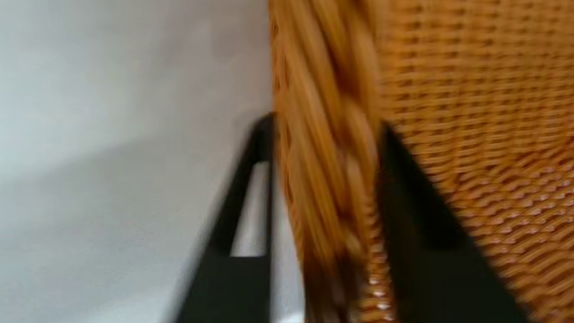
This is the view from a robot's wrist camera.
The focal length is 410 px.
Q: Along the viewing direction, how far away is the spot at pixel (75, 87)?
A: In this image, the depth of the spot at pixel (75, 87) is roughly 11.7 centimetres.
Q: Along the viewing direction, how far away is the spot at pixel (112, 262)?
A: In this image, the depth of the spot at pixel (112, 262) is roughly 14.8 centimetres.
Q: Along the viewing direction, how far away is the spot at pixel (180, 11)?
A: In this image, the depth of the spot at pixel (180, 11) is roughly 12.1 centimetres.
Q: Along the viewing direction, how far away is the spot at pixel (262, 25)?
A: In this image, the depth of the spot at pixel (262, 25) is roughly 13.4 centimetres.
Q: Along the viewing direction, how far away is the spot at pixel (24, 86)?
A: In this image, the depth of the spot at pixel (24, 86) is roughly 11.2 centimetres.
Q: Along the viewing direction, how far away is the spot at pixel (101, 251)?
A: In this image, the depth of the spot at pixel (101, 251) is roughly 14.3 centimetres.
